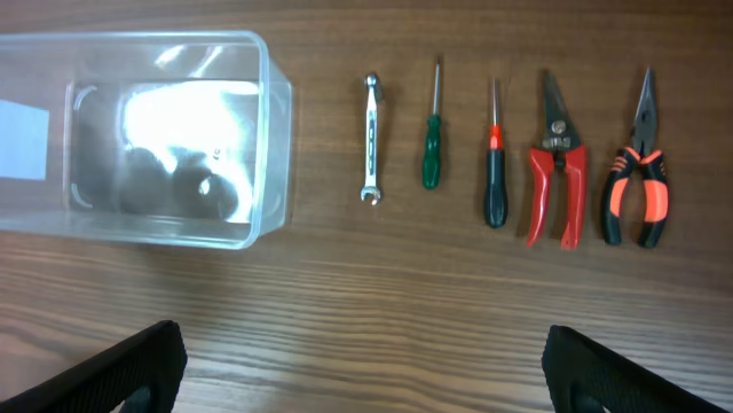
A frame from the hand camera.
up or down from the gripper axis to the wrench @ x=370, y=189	down
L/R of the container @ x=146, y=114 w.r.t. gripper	left
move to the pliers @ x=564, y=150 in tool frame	right by 18.9 cm, then down by 2.8 cm, then forward by 27.0 cm
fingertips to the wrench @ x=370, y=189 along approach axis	28.7 cm
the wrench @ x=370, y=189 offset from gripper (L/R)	right by 0.6 cm
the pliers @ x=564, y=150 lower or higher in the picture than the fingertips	higher
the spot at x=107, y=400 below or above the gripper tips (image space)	below
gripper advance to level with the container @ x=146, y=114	36.7 cm
